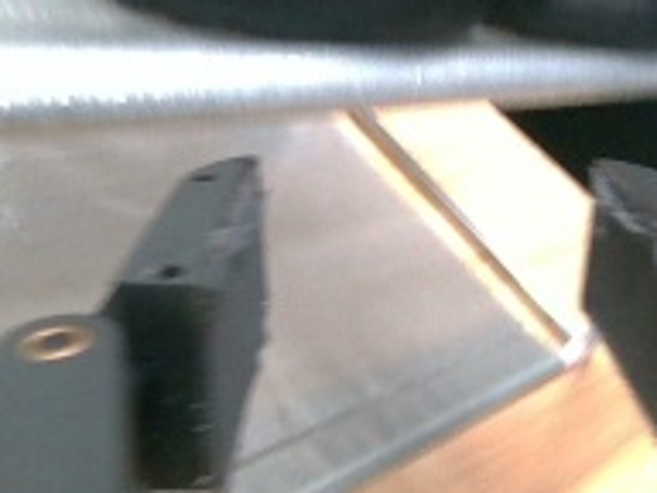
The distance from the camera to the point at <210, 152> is 0.417 meters.
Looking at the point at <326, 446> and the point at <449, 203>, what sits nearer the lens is the point at <326, 446>.
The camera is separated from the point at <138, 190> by 0.375 meters.
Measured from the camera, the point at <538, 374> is 0.376 meters away.
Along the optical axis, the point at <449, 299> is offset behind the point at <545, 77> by 0.246 meters.
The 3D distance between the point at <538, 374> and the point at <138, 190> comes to 0.222 meters.
